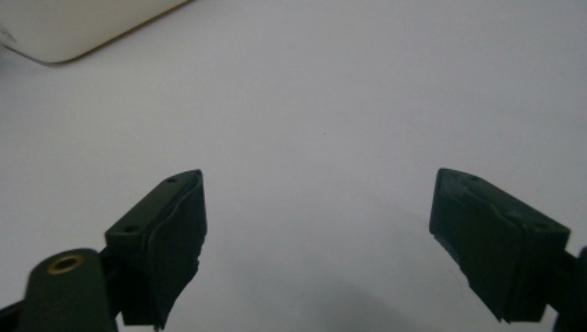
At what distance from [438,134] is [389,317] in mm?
113

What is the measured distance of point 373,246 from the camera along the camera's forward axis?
0.14 m

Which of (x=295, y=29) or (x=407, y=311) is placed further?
(x=295, y=29)

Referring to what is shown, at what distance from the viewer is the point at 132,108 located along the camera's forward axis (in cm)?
23.8

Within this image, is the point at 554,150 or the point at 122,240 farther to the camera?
the point at 554,150

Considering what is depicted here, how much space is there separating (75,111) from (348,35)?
24.5 cm

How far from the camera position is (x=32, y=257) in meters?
0.15

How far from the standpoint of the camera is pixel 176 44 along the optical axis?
308 millimetres

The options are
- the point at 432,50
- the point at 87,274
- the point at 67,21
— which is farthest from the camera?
the point at 67,21

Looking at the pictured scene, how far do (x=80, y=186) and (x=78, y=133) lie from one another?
59 millimetres

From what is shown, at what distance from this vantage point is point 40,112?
248 millimetres

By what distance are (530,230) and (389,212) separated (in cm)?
8.9

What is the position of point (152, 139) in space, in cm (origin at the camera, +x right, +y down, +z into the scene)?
(-9.8, -1.9, 20.9)

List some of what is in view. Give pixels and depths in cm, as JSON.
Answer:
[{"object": "bin", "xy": [68, 26], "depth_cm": 28.8}]

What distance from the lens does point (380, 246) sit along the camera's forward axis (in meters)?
0.14

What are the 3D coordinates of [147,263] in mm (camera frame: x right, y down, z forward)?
(-31, 21, 63)

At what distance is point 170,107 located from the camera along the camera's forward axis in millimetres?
233

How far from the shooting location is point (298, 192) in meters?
0.17
